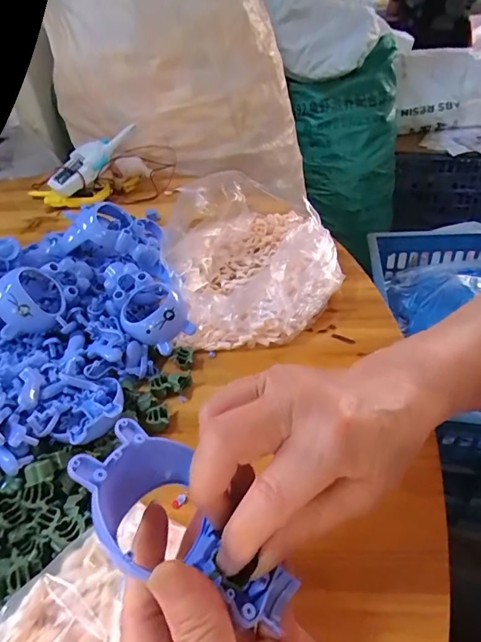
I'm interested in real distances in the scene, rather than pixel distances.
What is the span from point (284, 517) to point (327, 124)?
4.726 ft

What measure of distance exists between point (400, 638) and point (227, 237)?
407mm

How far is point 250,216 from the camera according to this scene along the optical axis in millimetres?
533

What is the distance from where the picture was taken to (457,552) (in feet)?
3.06

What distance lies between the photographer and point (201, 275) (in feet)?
1.53

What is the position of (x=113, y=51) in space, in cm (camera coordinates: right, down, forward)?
(-21.5, -45.5, 71.6)

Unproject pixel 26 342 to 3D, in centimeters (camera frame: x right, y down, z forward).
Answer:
(-19.3, 2.0, 38.1)

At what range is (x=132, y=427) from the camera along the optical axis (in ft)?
0.65

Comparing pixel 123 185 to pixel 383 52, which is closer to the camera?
pixel 123 185

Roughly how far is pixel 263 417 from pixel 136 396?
0.19 m

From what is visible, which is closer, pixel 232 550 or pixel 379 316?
pixel 232 550

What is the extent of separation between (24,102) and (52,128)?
99mm

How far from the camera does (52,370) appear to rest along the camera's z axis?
33.9 cm

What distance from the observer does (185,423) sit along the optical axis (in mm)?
336

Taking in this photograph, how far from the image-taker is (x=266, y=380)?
195mm

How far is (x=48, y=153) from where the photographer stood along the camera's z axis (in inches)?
42.57

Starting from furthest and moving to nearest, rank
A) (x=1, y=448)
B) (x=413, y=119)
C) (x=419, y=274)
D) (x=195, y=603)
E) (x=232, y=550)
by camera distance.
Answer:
(x=413, y=119) → (x=419, y=274) → (x=1, y=448) → (x=232, y=550) → (x=195, y=603)

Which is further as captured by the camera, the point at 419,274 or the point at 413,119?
the point at 413,119

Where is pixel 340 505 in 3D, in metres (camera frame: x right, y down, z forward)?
(0.042, 0.077, 0.176)

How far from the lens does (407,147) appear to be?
5.701ft

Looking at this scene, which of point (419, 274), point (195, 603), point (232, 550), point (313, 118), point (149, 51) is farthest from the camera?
point (313, 118)

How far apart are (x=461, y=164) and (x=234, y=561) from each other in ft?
6.18

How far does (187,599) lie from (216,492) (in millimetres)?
38
